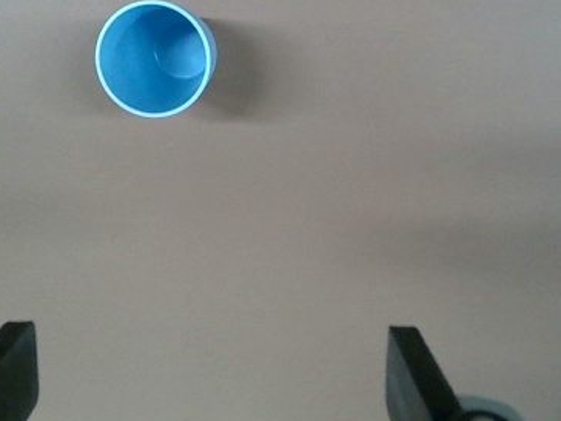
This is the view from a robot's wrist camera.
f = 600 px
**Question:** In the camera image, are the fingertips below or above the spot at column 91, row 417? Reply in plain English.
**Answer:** The fingertips appear above the spot at column 91, row 417 in the camera image.

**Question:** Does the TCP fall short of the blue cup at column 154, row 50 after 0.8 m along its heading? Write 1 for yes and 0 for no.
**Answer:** 0

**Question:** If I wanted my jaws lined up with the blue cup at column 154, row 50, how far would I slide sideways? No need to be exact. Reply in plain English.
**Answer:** Lining my fingers up with the blue cup at column 154, row 50 takes a sideways move of 0.07 m left.

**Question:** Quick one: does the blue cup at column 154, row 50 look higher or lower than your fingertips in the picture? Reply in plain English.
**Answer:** In the picture, the blue cup at column 154, row 50 appears higher than the fingertips.

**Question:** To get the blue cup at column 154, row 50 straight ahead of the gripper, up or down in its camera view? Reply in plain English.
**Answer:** In the wrist camera frame, the gripper points at the blue cup at column 154, row 50 by going up.

